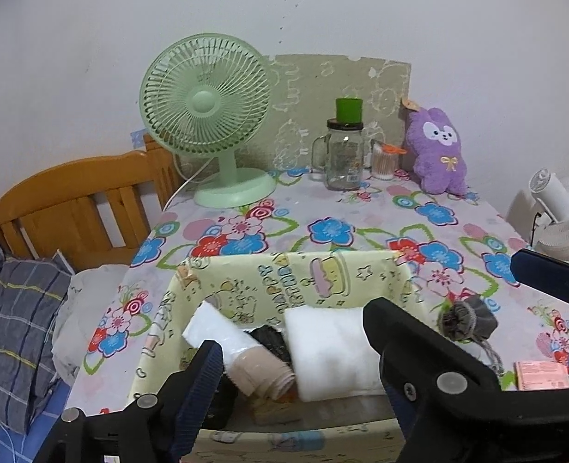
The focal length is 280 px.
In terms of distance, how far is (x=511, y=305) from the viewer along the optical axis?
0.926 ft

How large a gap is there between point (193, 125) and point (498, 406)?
1.536 ft

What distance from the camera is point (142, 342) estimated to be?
0.921 ft

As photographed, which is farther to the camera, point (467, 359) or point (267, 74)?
point (267, 74)

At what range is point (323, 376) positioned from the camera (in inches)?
6.43

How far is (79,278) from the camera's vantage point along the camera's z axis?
22.14 inches

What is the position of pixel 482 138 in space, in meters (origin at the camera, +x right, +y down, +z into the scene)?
(0.549, -0.285, 0.633)

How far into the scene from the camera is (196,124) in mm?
414

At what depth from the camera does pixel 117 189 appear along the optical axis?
0.672 metres

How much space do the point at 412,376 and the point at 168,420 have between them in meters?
0.069

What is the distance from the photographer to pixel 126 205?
69.9 centimetres

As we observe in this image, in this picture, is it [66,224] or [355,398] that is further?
[66,224]

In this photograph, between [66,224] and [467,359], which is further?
[66,224]

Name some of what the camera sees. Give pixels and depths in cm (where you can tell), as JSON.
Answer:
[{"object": "green desk fan", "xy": [208, 114], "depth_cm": 40.5}, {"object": "white fan", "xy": [568, 217]}, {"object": "cotton-swab pot", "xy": [384, 161], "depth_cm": 60.7}, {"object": "grey rolled sock", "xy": [467, 318], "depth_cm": 23.6}, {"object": "beige roll", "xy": [259, 371], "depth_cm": 16.8}, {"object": "purple plush", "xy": [437, 151], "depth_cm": 54.5}]

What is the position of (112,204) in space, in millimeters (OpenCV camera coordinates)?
(-484, -91, 699)

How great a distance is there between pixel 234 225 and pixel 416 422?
18.01 inches

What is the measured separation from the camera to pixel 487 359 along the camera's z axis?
22.6 centimetres

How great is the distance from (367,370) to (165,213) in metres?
0.502
